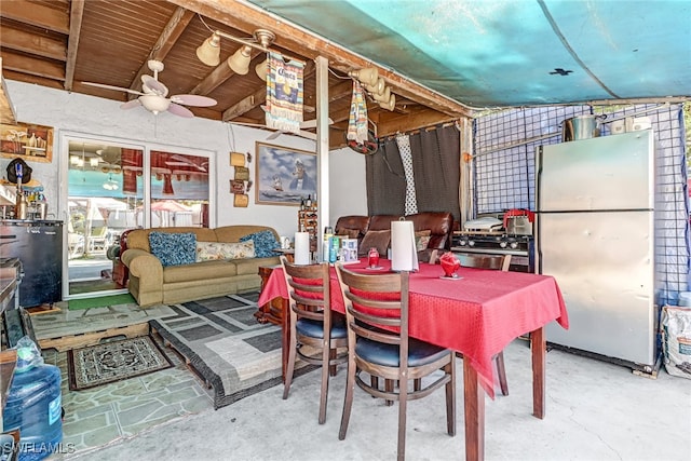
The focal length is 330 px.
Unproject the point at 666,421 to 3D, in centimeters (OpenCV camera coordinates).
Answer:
(182, 108, 187)

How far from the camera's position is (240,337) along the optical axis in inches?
112

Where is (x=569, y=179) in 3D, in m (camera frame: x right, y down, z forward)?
(1.88, -0.43, 2.77)

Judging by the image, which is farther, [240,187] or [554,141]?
[240,187]

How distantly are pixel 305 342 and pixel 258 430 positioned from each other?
1.70ft

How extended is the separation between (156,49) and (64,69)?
1.56 metres

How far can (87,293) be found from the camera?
4.52m

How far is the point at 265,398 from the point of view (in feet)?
7.14

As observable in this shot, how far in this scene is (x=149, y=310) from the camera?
3.75 meters

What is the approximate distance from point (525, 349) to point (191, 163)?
5347mm

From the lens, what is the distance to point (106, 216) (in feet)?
15.6

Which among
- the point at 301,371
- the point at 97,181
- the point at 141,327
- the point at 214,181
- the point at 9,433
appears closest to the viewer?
the point at 9,433

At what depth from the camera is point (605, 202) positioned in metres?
2.59

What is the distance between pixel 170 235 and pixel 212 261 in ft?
2.16

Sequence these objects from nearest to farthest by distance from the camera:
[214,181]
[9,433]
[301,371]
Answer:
1. [9,433]
2. [301,371]
3. [214,181]

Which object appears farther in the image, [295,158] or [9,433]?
[295,158]

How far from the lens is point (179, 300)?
409cm

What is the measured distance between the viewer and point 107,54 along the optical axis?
3543 mm

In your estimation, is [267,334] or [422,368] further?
[267,334]

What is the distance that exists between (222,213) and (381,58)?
13.3ft

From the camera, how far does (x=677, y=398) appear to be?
2115 mm

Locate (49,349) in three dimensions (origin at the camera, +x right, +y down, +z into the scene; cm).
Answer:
(-259, 104, 289)

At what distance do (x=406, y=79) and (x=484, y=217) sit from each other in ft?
5.99
